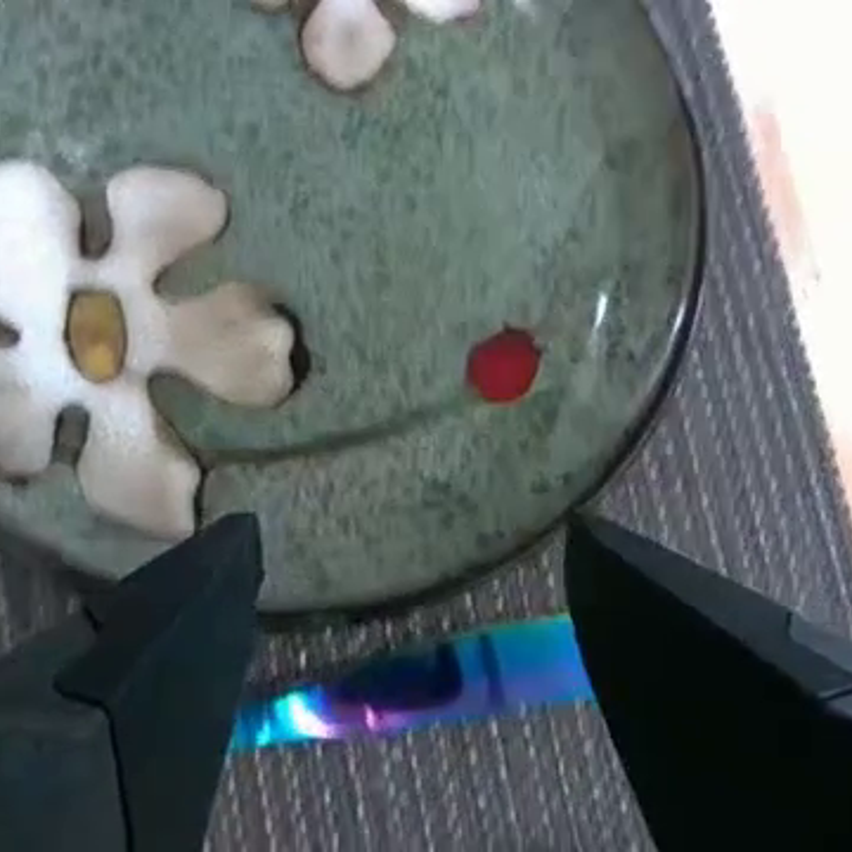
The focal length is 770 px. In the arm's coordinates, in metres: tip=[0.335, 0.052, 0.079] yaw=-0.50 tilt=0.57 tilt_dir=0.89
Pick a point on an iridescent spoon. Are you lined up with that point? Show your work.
Iridescent spoon: pixel (412, 678)
Spot straight below the gripper: (371, 567)
Error right in the picture ≈ 0.012 m
Error up in the picture ≈ -0.026 m
Picture right, in the arm's axes = (cos(yaw), sin(yaw)) = (cos(-0.50), sin(-0.50)) = (0.878, -0.479)
Picture up, in the arm's axes = (-sin(yaw), cos(yaw)) = (0.479, 0.878)
Move = error right × picture right + error up × picture up = 0.012 × (0.878, -0.479) + (-0.026) × (0.479, 0.878) = (-0.002, -0.029) m
Target = tip + move = (0.335, 0.052) + (-0.002, -0.029) = (0.333, 0.023) m
Length of the move = √((-0.002)² + (-0.029)²) = 0.029 m
Lined up (within 0.02 m)? 0.029 ≥ 0.02, so no
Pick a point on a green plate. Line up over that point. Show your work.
Green plate: pixel (247, 261)
Spot straight below the gripper: (371, 567)
Error right in the picture ≈ -0.031 m
Error up in the picture ≈ 0.077 m
Picture right, in the arm's axes = (cos(yaw), sin(yaw)) = (cos(-0.50), sin(-0.50)) = (0.878, -0.479)
Picture up, in the arm's axes = (-sin(yaw), cos(yaw)) = (0.479, 0.878)
Move = error right × picture right + error up × picture up = -0.031 × (0.878, -0.479) + 0.077 × (0.479, 0.878) = (0.010, 0.082) m
Target = tip + move = (0.335, 0.052) + (0.010, 0.082) = (0.345, 0.134) m
Length of the move = √(0.010² + 0.082²) = 0.083 m
Lined up to begin with (within 0.02 m)? 0.083 ≥ 0.02, so no
